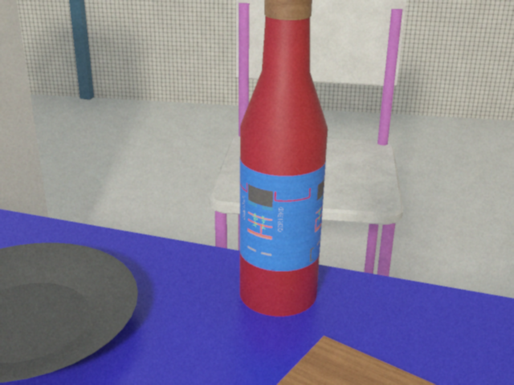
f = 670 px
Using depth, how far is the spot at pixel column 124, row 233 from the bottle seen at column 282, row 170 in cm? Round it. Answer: 21 cm
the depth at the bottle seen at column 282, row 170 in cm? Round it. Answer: 44 cm
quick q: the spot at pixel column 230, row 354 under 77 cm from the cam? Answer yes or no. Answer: yes
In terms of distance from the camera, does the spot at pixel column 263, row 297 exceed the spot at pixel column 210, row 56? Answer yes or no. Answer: no
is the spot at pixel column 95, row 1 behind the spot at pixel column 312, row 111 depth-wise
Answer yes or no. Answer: yes
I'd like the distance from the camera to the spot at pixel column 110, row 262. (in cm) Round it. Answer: 52 cm
